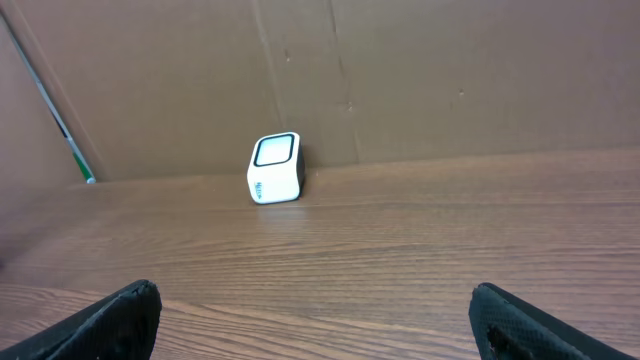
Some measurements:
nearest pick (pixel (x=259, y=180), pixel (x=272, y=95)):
pixel (x=259, y=180)
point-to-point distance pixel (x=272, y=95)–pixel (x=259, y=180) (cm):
20
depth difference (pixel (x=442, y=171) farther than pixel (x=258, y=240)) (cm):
8
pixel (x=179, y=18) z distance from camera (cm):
64
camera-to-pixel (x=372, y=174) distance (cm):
60
